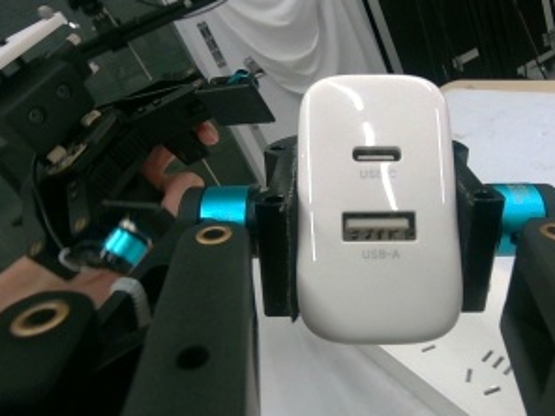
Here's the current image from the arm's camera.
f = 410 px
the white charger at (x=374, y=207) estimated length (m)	0.061
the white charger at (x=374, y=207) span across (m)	0.034
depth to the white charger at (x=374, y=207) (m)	0.091
